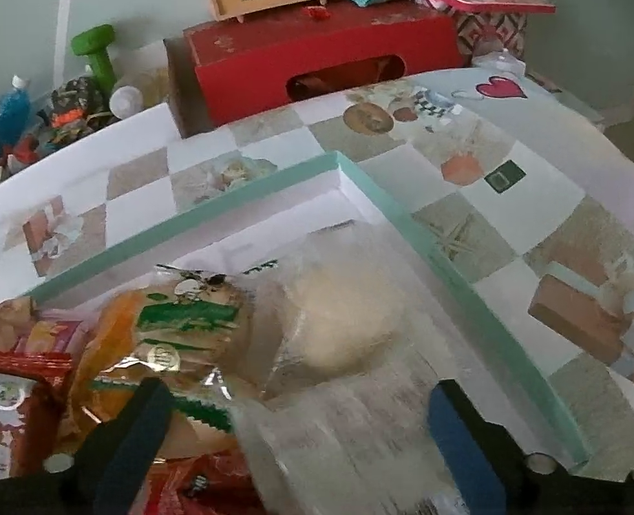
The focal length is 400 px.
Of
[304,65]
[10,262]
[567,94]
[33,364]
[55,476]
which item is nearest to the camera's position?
[55,476]

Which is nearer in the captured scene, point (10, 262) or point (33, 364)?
point (33, 364)

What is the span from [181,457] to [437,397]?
0.297 feet

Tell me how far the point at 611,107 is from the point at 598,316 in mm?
1279

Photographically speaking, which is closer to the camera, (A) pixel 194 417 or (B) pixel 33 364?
(A) pixel 194 417

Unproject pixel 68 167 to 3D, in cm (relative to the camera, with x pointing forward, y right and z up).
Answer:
(34.3, -25.2, 9.5)

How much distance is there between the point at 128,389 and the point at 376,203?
16.9cm

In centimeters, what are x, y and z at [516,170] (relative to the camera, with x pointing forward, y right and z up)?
(23.9, 13.4, 5.9)

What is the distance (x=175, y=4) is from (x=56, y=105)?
0.806 feet

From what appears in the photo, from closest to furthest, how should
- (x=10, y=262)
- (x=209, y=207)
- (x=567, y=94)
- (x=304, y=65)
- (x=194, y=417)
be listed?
(x=194, y=417), (x=209, y=207), (x=10, y=262), (x=304, y=65), (x=567, y=94)

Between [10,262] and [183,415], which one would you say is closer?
[183,415]

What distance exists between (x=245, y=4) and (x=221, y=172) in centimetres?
34.0

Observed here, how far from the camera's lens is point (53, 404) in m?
0.135

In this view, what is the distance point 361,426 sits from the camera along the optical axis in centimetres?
12.4

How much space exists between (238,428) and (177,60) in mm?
607

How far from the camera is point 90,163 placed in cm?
35.0

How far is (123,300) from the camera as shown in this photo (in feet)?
0.588

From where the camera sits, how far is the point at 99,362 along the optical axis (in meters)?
0.149

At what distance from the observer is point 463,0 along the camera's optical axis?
1.364 feet

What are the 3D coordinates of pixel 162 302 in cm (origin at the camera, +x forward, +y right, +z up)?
(15.9, -6.5, -1.9)

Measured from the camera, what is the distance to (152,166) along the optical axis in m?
0.328

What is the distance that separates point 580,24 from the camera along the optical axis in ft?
2.414

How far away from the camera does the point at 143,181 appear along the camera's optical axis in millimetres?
317
